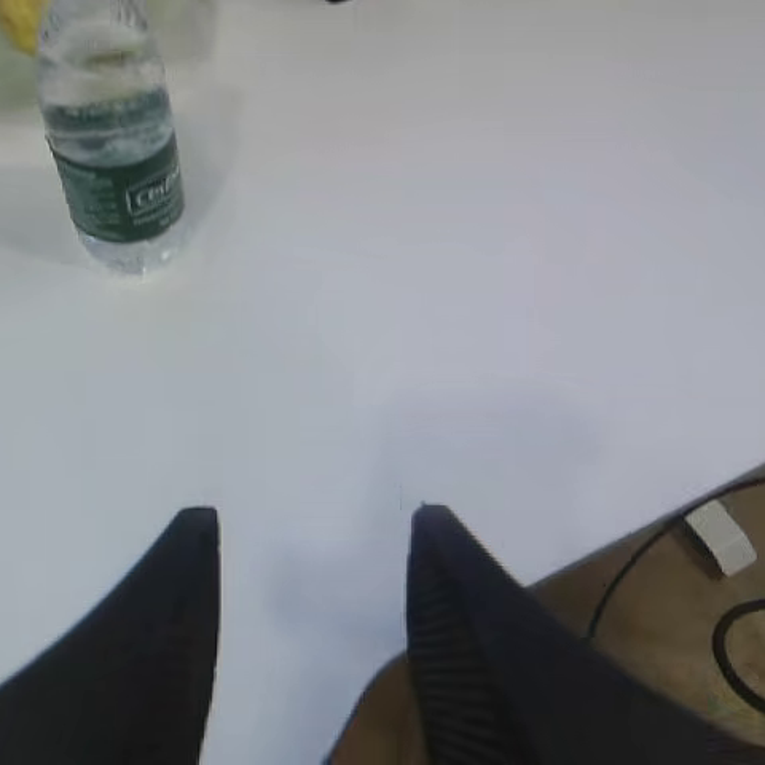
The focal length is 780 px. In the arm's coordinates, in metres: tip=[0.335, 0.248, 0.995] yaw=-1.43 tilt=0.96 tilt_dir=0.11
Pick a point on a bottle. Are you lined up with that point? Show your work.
Bottle: pixel (105, 110)
Where the gripper would land if it went straight down: (277, 758)
Gap right in the picture ≈ -0.083 m
Gap up in the picture ≈ 0.239 m
Picture right, in the arm's axes = (cos(yaw), sin(yaw)) = (cos(-1.43), sin(-1.43)) = (0.140, -0.990)
Picture up, in the arm's axes = (-sin(yaw), cos(yaw)) = (0.990, 0.140)
Move = gap right · picture right + gap up · picture up = -0.083 · (0.140, -0.990) + 0.239 · (0.990, 0.140) = (0.225, 0.116) m
Goal = tip + move = (0.335, 0.248) + (0.225, 0.116) = (0.560, 0.364) m
Distance to move = √(0.225² + 0.116²) = 0.253 m
Lined up (within 0.02 m)? 0.253 ≥ 0.02, so no
